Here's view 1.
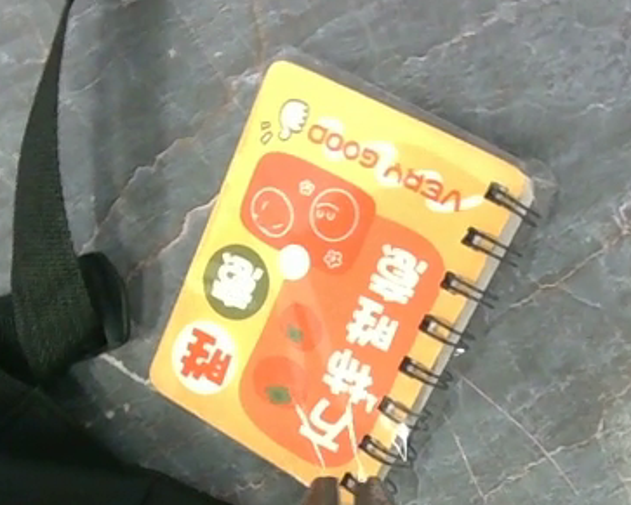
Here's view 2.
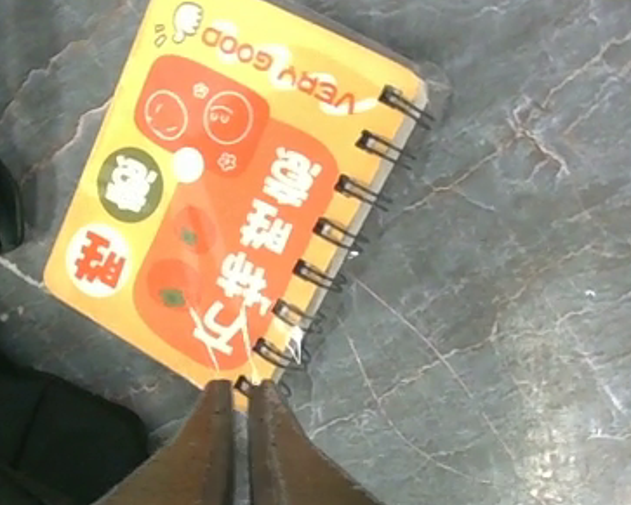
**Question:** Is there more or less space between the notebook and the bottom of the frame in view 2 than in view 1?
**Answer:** More.

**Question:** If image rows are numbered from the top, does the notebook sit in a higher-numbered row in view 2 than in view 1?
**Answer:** No.

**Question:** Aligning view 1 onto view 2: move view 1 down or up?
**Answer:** Up.

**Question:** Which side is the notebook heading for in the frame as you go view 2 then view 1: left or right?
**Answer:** Right.

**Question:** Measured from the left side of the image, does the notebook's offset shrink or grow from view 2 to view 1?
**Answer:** Grow.

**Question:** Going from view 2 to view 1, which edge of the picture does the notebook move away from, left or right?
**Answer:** Left.

